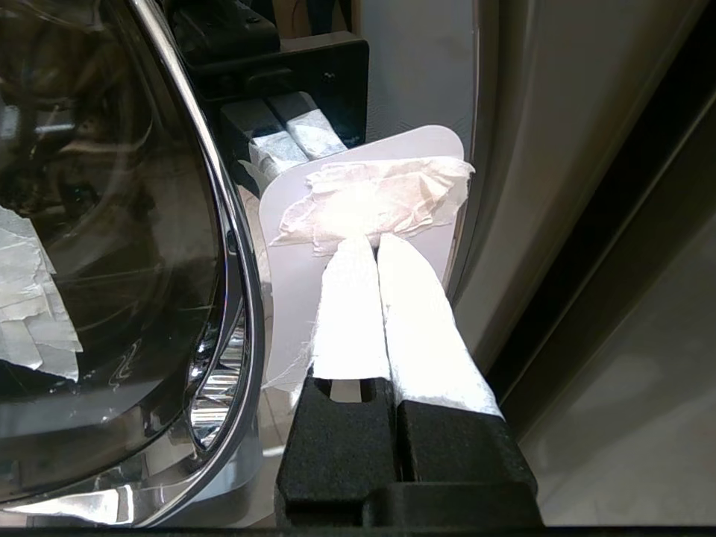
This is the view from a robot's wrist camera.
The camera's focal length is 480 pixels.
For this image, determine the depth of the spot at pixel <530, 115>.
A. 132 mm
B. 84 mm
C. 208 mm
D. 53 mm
A. 132 mm
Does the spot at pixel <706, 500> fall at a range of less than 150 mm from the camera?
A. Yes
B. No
B. No
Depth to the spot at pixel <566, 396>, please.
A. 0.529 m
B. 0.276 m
B. 0.276 m
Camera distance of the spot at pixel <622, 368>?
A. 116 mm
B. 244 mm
B. 244 mm
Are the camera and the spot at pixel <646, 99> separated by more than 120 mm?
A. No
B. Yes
B. Yes
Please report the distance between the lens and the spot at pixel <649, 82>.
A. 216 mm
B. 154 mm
B. 154 mm
